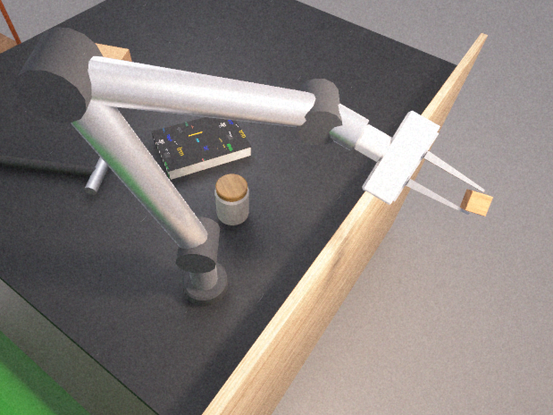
Input: Where along the depth axis is the book at (200, 145), counting from the camera in inches? Digits only.
Output: 39.9
Input: What's the range from the camera to point (475, 402) in inches? Digits only.
Output: 62.2
Input: How far into the scene is the block at (476, 202), counting from the camera in inches? Digits only.
Output: 23.1
